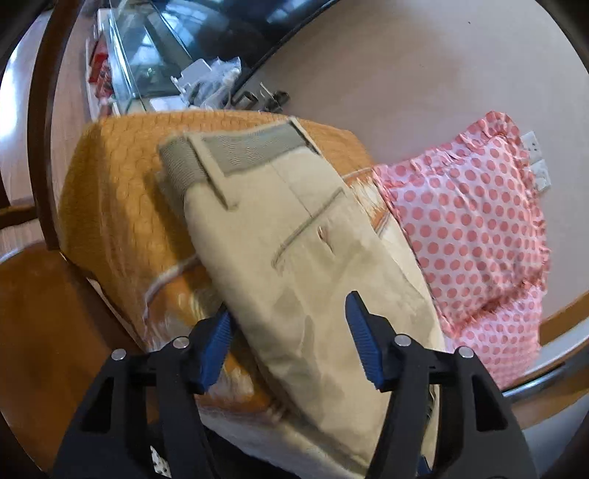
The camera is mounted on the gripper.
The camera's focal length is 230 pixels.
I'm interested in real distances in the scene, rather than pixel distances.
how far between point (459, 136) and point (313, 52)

About 50.3cm, straight-line.

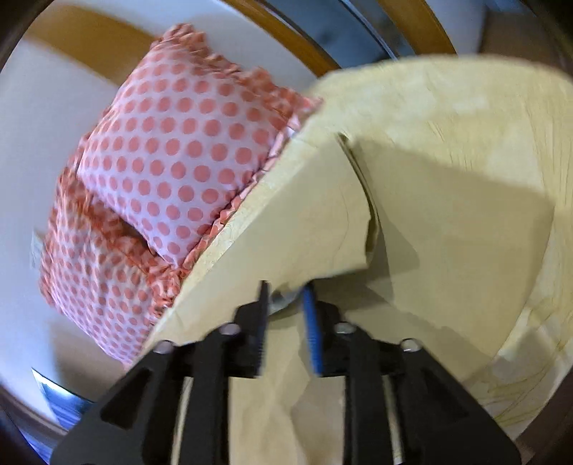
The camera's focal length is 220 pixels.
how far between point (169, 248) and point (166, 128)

About 22.8cm, straight-line.

